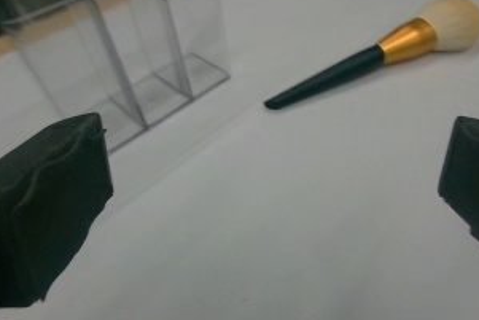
Give me a length estimate for the gold ferrule. In inches, please. Round it.
Answer:
2 inches
To pick up the gold ferrule, how wide is it across in inches? Round it.
Answer:
1 inch
How far into the scene is the organizer, counting from the camera in inches? Round it.
Answer:
7 inches
